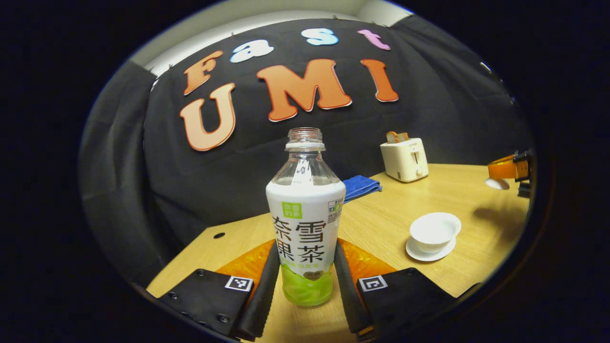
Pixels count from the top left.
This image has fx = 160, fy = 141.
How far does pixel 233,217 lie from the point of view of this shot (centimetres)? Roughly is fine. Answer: around 57 centimetres
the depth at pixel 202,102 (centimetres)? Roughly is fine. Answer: around 49 centimetres
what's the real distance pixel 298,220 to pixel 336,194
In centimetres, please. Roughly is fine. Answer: around 3 centimetres
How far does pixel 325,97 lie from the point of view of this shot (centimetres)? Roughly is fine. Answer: around 54 centimetres
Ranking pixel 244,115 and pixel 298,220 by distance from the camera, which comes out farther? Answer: pixel 244,115
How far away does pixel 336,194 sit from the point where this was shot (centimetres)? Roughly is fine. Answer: around 9 centimetres
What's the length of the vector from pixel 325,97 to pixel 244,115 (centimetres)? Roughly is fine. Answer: around 33 centimetres
